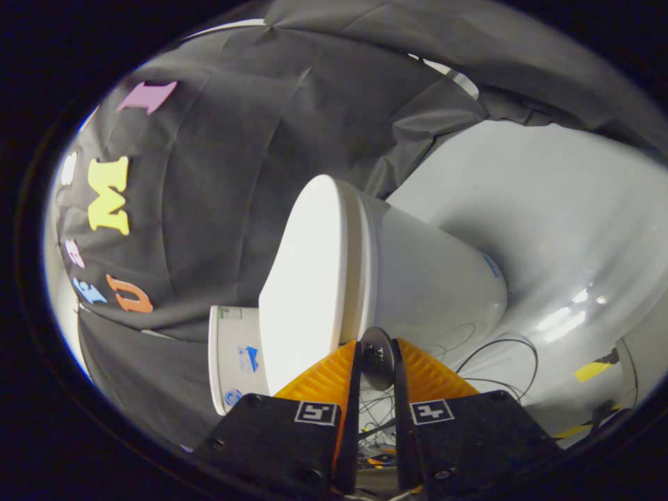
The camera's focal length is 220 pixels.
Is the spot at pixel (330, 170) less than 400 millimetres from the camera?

No.

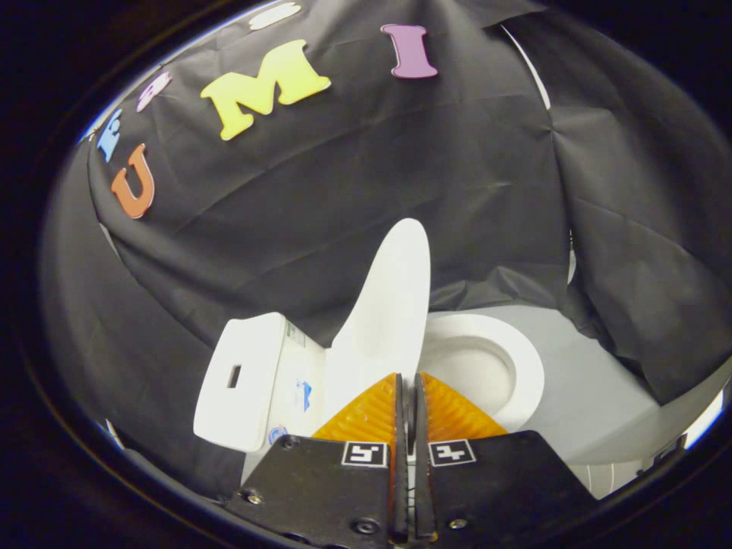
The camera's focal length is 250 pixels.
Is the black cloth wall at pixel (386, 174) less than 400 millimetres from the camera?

No.

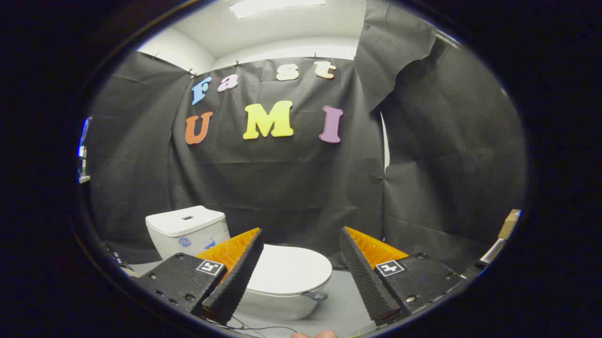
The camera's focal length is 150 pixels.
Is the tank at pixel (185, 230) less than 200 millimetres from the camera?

No.

